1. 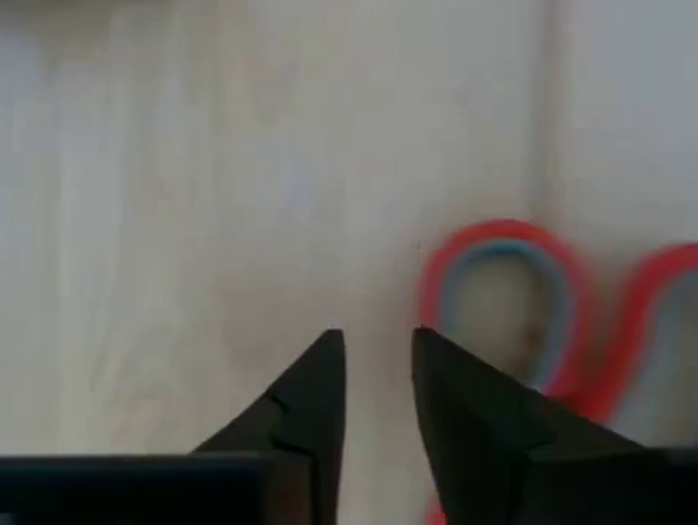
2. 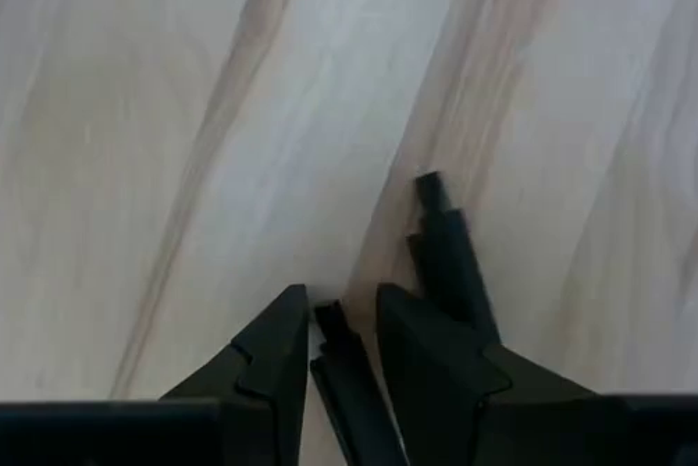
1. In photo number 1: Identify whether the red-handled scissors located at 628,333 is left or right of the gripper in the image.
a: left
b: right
b
